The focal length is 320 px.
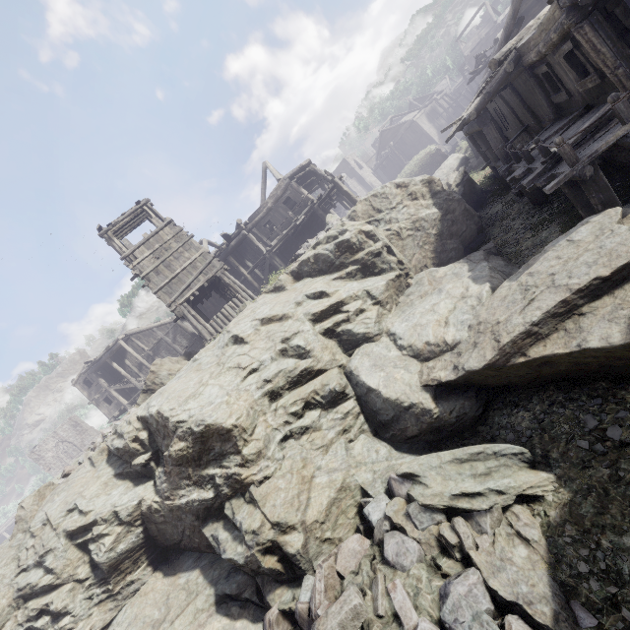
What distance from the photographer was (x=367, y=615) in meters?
5.25

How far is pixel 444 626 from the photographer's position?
4730mm

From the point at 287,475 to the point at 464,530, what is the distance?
12.9ft

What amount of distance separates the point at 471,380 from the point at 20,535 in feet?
46.8

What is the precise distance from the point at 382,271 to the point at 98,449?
12.1 metres

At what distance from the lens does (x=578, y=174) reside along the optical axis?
730cm

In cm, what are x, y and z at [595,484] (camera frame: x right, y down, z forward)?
(457, 277, 514)

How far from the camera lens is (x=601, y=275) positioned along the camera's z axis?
5.57 metres

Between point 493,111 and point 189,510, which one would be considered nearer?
point 189,510

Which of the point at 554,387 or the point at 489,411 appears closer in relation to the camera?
the point at 554,387

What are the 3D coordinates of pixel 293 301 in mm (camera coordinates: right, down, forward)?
(-743, -467, 11062)

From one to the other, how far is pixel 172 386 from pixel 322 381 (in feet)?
14.9

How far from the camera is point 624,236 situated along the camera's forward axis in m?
5.73

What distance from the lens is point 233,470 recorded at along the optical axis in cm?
789

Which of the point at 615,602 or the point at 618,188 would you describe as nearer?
the point at 615,602

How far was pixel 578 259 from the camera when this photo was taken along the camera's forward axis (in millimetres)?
6344

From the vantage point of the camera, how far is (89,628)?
335 inches

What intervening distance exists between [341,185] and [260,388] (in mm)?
16855

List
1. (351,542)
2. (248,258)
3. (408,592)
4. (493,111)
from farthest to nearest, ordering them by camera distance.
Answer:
(248,258), (493,111), (351,542), (408,592)

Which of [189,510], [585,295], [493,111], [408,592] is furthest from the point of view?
[493,111]

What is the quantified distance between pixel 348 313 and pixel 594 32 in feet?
31.5

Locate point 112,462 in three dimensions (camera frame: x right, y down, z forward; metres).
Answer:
(-6.53, 4.75, 10.17)

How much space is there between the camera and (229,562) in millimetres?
7828
